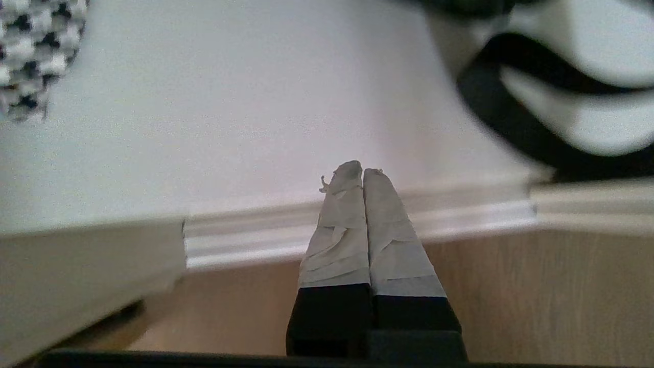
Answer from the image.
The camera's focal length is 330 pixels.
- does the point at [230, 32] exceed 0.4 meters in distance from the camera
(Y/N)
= N
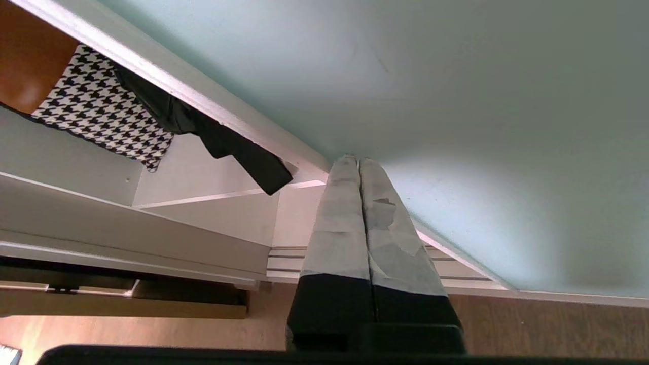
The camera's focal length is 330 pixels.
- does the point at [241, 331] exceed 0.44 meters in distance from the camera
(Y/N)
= Y
